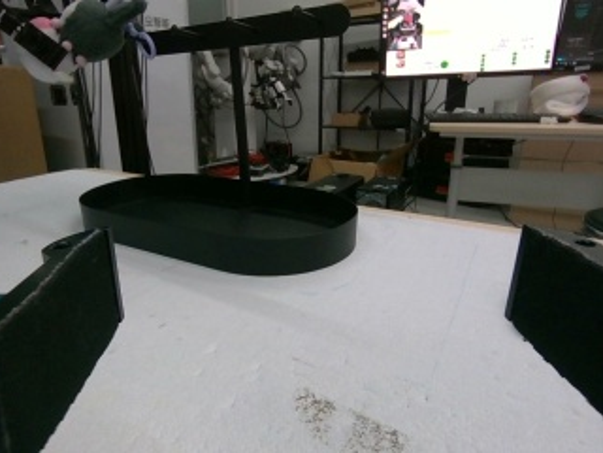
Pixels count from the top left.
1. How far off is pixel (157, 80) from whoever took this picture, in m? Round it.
approximately 2.35 m
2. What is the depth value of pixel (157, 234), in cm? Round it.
approximately 33 cm
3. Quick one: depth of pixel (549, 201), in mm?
approximately 1700 mm
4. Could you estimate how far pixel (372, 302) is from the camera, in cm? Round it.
approximately 27 cm
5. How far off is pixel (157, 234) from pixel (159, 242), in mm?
approximately 7 mm
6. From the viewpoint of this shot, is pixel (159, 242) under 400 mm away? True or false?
true
